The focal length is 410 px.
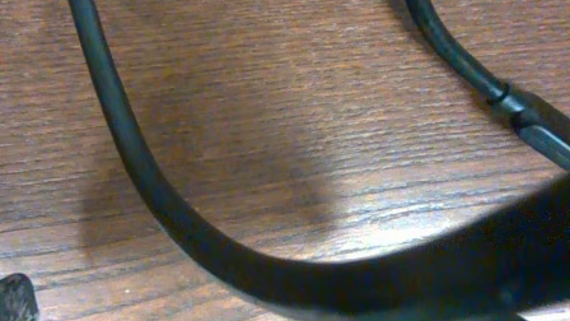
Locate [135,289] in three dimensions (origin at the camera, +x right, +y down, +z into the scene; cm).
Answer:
(-4.2, 3.7, 11.4)

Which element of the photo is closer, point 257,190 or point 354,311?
point 354,311

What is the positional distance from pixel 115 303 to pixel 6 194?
4.2 cm

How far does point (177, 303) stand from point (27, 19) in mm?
87

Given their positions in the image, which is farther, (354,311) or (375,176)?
(375,176)

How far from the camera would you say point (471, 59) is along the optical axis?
0.403 ft

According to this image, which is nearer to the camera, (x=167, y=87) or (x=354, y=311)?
(x=354, y=311)

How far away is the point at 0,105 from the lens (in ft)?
0.330

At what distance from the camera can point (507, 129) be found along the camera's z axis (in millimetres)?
131

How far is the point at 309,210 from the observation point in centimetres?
12.2

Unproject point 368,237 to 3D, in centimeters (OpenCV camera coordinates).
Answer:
(2.4, 2.3, 12.6)

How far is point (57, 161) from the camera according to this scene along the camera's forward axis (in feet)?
0.346

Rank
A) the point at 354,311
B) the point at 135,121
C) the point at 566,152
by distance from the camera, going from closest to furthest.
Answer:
1. the point at 354,311
2. the point at 135,121
3. the point at 566,152

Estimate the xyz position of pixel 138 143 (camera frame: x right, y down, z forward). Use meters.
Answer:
(-0.040, -0.005, 0.108)

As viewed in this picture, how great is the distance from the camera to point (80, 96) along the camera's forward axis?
10.5cm

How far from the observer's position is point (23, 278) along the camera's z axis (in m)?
0.084

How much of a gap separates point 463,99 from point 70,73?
11.2 cm

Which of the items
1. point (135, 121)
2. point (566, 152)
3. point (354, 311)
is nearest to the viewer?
point (354, 311)

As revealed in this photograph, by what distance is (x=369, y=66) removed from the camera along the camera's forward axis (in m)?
0.120

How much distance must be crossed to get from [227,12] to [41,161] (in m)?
0.064

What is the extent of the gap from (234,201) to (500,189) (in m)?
0.082

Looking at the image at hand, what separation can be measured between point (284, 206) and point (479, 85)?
0.067 meters

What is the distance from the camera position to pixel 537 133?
0.127 metres
